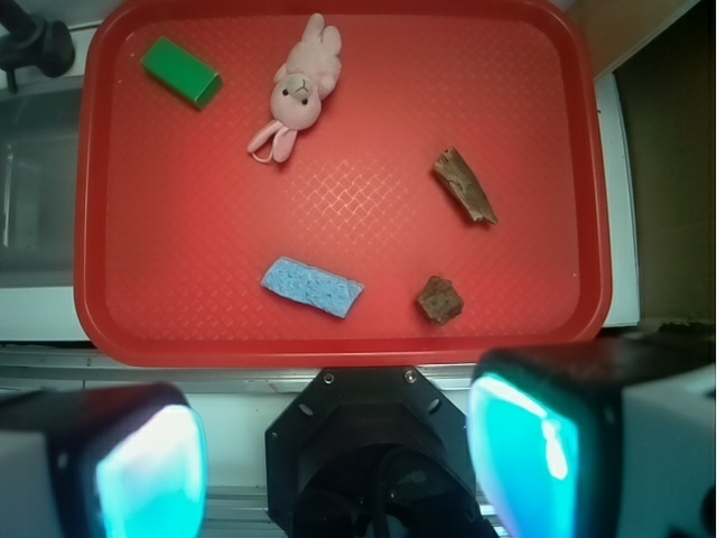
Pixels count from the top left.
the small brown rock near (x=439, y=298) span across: 3.0 cm
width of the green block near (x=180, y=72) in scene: 3.1 cm
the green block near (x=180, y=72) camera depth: 27.3 cm
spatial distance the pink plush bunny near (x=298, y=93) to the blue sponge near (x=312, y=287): 14.0 cm
